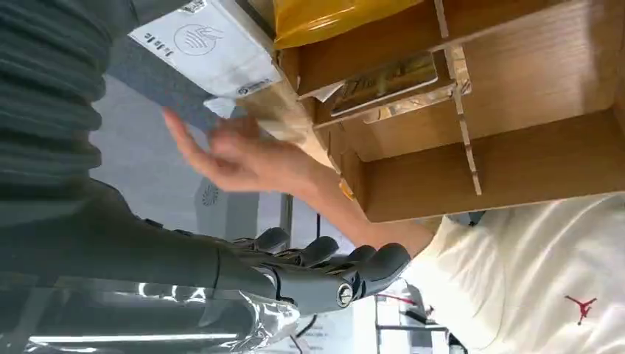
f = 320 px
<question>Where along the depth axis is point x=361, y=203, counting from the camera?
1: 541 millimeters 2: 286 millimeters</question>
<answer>2</answer>
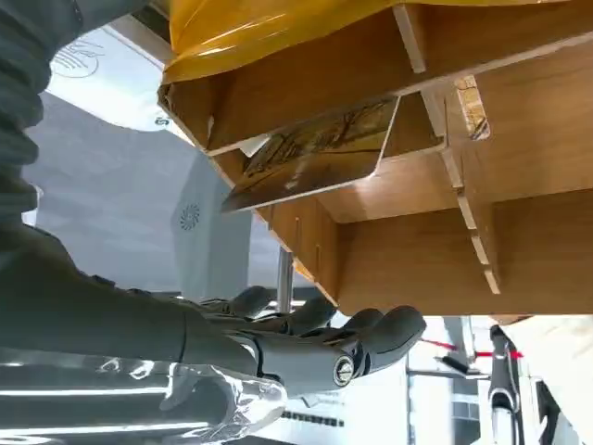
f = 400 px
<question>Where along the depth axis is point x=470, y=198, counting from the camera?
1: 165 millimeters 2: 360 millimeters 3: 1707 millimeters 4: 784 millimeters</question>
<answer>1</answer>
